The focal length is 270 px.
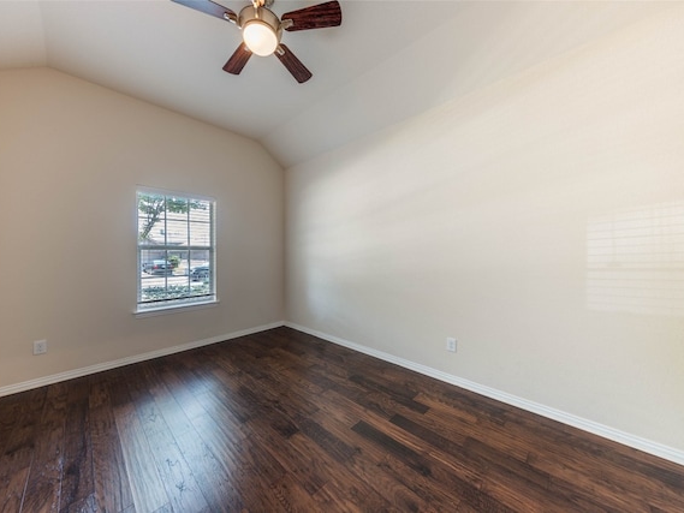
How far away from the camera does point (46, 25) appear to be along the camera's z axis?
6.25 feet

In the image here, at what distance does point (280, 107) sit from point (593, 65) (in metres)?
2.74

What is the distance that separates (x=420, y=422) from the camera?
1968 millimetres

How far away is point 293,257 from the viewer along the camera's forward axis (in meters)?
4.23

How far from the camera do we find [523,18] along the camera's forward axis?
190 centimetres

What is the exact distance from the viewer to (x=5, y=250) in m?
2.13

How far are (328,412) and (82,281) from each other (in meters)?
2.68

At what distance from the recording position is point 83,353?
2.51 m

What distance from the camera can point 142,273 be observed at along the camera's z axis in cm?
295

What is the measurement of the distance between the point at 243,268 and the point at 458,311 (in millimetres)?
2832

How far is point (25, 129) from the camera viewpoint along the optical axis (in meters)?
2.21

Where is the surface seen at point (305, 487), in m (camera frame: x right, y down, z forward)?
(-0.20, 1.21, 1.40)

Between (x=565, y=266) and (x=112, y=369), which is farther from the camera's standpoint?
(x=112, y=369)

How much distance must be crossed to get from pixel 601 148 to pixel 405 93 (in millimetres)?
1582

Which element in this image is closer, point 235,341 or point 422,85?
point 422,85

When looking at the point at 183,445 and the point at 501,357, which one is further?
the point at 501,357

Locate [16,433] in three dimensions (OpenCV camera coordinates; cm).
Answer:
(-220, 119, 168)

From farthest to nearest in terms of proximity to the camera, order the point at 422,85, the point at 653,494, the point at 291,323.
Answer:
the point at 291,323 > the point at 422,85 > the point at 653,494

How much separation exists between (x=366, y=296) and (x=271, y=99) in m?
2.50

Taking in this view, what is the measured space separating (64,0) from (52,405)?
2.99 metres

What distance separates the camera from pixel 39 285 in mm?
2282

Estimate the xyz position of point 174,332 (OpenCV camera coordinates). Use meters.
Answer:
(-2.04, 0.92, 3.13)

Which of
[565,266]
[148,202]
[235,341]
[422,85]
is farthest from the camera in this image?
[235,341]
